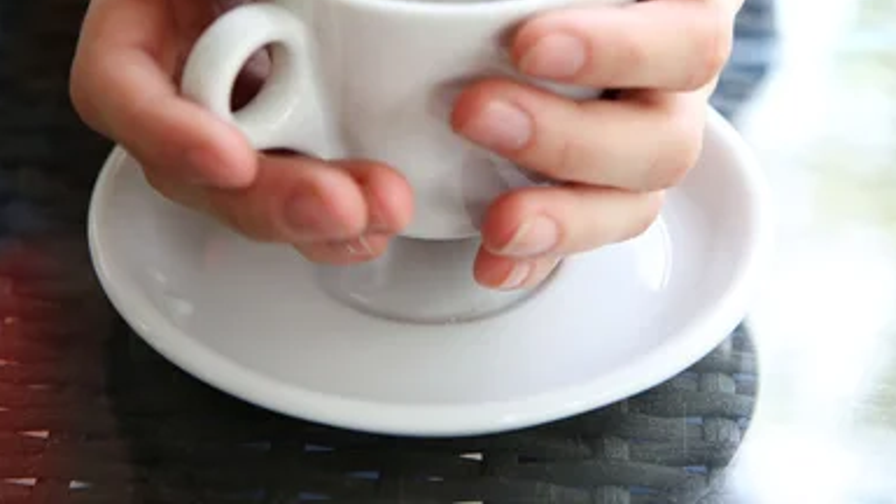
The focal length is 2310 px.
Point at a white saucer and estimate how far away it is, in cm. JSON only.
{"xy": [435, 365], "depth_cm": 48.9}
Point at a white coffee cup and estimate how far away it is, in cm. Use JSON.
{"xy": [407, 43], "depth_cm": 45.8}
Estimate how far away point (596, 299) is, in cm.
50.9
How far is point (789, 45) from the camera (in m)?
0.632
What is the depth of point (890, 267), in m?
0.542
